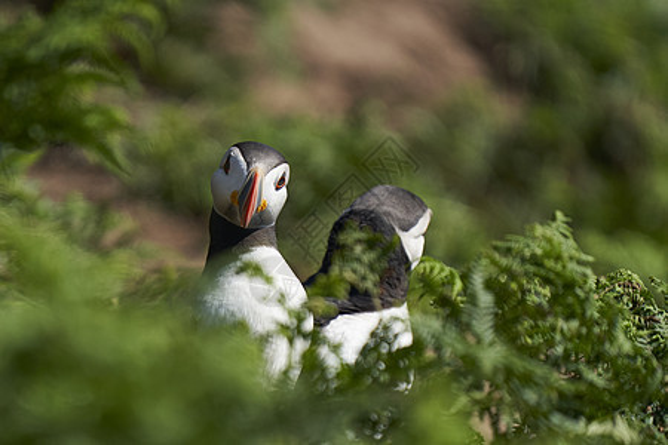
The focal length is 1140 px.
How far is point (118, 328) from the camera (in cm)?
63.9
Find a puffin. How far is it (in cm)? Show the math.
Pixel: (254, 257)
Edges: (236, 144), (272, 376)
Size in the image = √((272 − 236)² + (376 − 144)²) = 235 px
Physical size ≈ 17.0 cm
Depth = focal length × physical size / size in the image = 1140 × 17.0 / 235 = 82.5 cm
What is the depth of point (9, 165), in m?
1.103
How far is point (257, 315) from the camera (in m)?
0.798
